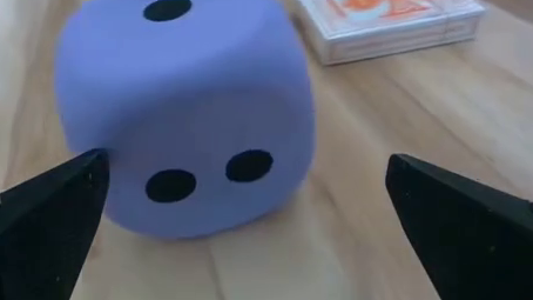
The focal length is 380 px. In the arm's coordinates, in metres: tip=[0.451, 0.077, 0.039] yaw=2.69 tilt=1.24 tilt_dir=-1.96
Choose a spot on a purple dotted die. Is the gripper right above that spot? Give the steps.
Purple dotted die: at (183, 81)
Going straight down, the gripper lands at: (266, 260)
Error right in the picture ≈ -0.015 m
Error up in the picture ≈ 0.010 m
Picture right, in the arm's axes = (cos(yaw), sin(yaw)) = (cos(2.69), sin(2.69)) = (-0.900, 0.436)
Picture up, in the arm's axes = (-sin(yaw), cos(yaw)) = (-0.436, -0.900)
Move = error right × picture right + error up × picture up = -0.015 × (-0.900, 0.436) + 0.010 × (-0.436, -0.900) = (0.009, -0.016) m
Goal = tip + move = (0.451, 0.077) + (0.009, -0.016) = (0.460, 0.061) m
Length of the move = √(0.009² + (-0.016)²) = 0.018 m
Lined up (within 0.02 m)? 0.018 < 0.02, so yes
